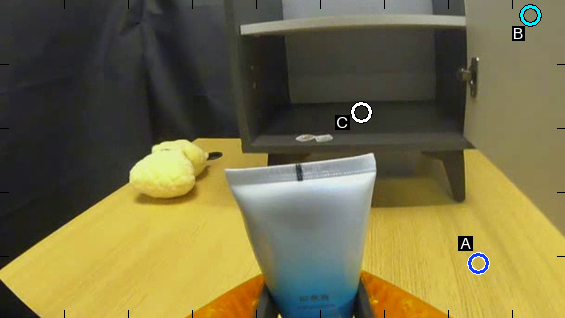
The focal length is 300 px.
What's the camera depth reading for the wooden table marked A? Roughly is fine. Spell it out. Twenty-nine centimetres.
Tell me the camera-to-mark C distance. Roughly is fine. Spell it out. Fifty-four centimetres.
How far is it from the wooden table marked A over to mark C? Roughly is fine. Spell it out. Thirty-six centimetres.
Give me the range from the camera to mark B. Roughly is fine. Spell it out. Seventeen centimetres.
